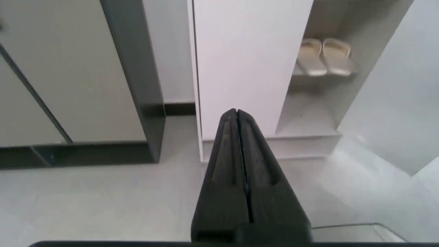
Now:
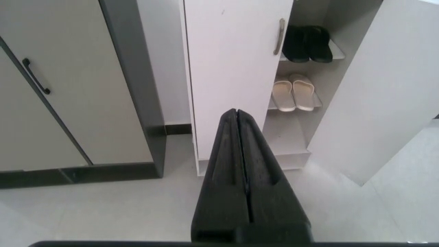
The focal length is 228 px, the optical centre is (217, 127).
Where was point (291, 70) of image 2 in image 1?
[320, 31]
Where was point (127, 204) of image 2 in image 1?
[115, 194]
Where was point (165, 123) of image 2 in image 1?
[164, 101]
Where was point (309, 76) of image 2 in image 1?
[342, 37]
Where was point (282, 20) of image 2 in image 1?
out of view
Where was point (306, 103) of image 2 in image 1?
[342, 66]
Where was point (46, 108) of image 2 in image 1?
[1, 54]
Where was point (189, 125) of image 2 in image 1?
[193, 104]
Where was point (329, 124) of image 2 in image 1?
[372, 93]
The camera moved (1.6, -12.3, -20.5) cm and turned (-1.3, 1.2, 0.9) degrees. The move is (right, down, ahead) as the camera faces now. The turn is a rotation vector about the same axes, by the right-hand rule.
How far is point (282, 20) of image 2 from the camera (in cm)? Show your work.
In image 1: out of view, so can't triangulate
Estimated depth ≈ 60.7 cm
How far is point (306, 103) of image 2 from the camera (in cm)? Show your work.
In image 1: (342, 66)
Lens distortion: small
Corrected for the turn = (342, 66) rotated by (1.3, -1.2, -0.9) degrees = (336, 59)
Parallax in y = 59 − 103 = -44 px
Pixels from centre = 59 − 127 = -68 px
Depth = (focal length × move down − pixels from centre × move ahead) / parallax = (228 × (-12.3) − (-68) × (-20.5)) / (-44) = (-2804.4 − 1394) / (-44) = -4198.4 / (-44) = 95.4 cm
